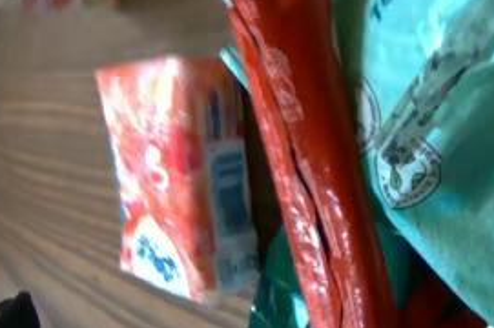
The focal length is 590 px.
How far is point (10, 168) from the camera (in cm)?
36.3
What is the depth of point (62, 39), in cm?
28.7
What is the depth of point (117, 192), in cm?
26.3
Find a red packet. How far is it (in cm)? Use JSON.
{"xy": [172, 101], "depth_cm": 17.3}
